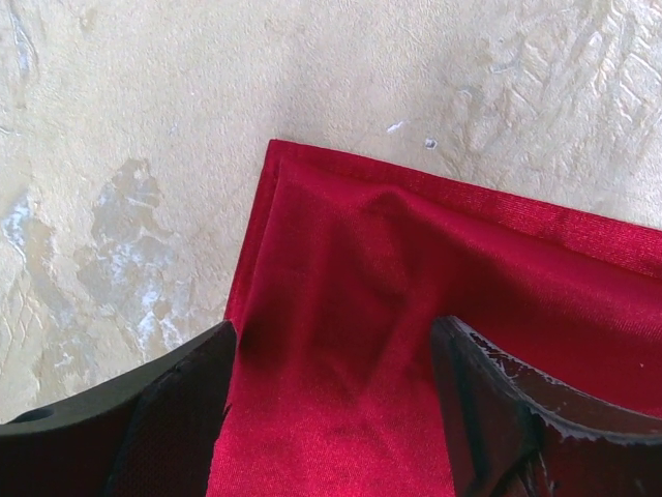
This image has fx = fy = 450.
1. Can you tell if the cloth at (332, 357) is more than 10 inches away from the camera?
no
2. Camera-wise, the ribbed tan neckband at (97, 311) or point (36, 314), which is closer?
The camera can't see the ribbed tan neckband from here.
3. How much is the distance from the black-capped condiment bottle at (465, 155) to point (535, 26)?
There isn't a black-capped condiment bottle in this view.
